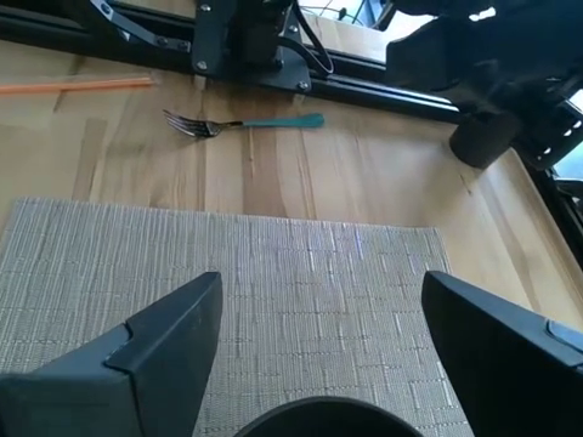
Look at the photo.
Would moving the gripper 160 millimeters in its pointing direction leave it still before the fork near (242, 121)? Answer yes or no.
Yes
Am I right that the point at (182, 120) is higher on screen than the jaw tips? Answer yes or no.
Yes
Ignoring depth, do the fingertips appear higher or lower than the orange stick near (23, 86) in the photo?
Lower
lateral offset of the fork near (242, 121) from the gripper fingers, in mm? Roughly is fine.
Left 60 millimeters
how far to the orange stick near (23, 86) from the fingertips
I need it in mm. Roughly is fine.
365 millimeters
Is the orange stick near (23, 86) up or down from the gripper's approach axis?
Up
